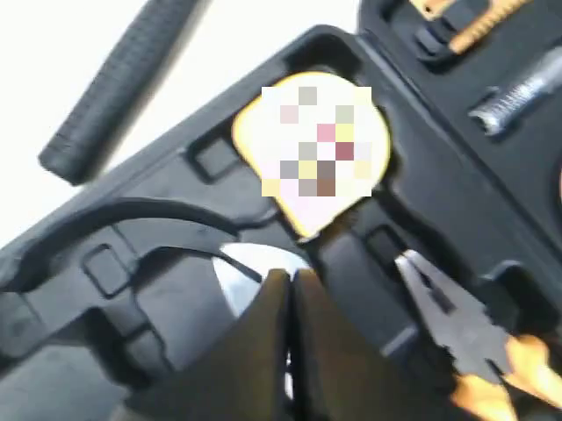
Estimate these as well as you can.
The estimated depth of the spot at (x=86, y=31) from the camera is 21.2 cm.
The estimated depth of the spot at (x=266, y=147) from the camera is 17.3 cm.
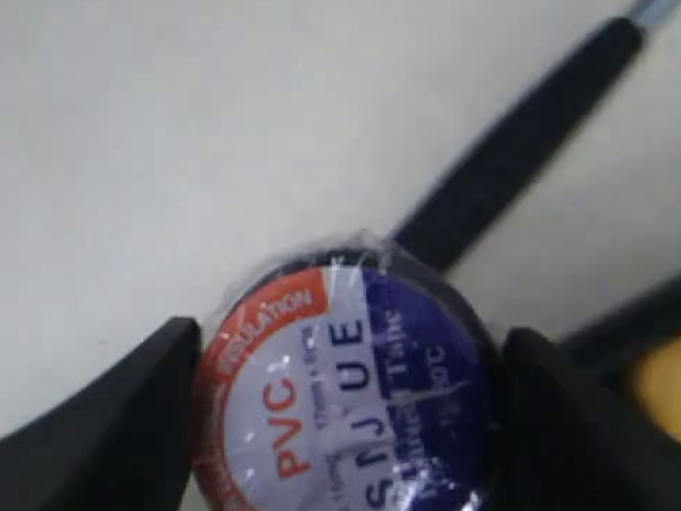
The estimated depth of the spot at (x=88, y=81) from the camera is 21.8 cm.
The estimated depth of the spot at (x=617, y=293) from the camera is 23.2 cm.
